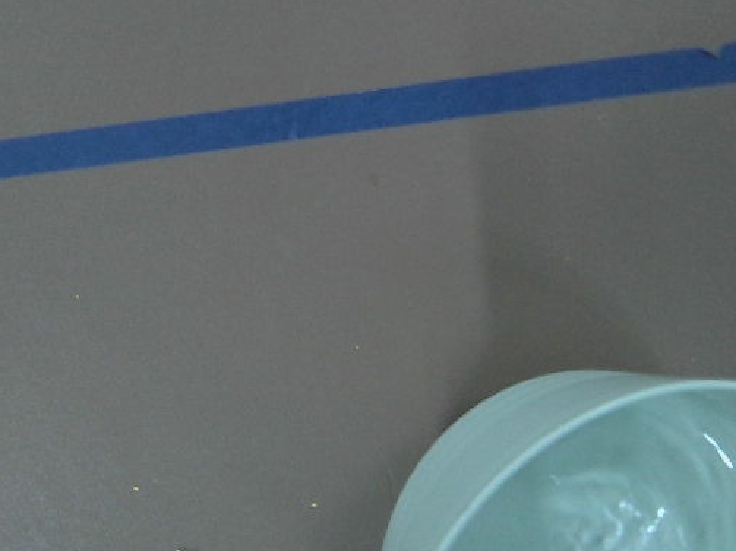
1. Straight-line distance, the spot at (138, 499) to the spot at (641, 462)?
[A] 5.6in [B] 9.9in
A
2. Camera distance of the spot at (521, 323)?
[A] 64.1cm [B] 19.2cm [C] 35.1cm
B
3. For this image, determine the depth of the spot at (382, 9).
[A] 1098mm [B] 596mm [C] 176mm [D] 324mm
C
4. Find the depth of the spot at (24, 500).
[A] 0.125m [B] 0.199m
B
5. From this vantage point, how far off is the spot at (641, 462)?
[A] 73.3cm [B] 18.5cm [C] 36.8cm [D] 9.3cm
B
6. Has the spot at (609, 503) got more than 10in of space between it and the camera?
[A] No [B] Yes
A
